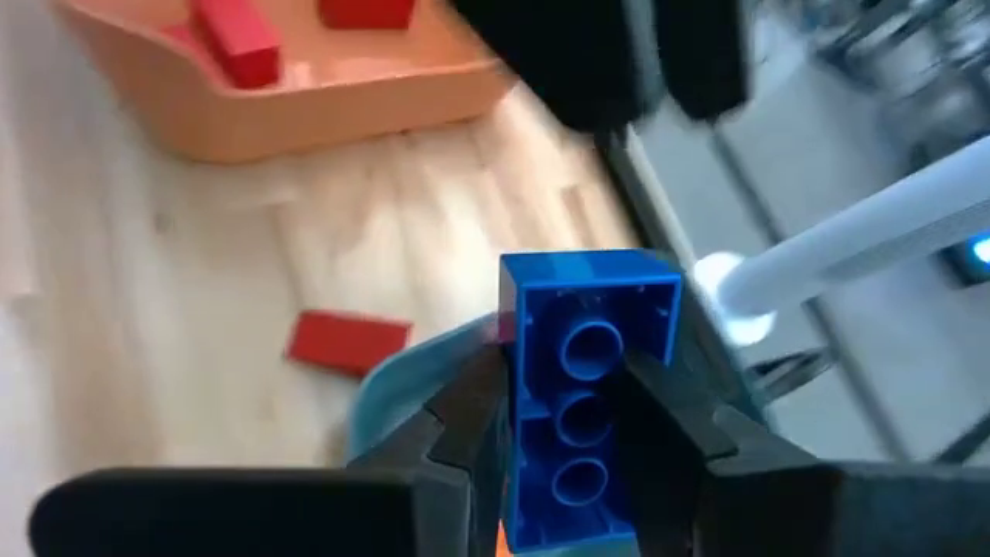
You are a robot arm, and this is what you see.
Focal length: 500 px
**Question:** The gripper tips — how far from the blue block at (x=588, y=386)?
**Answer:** 1.3 cm

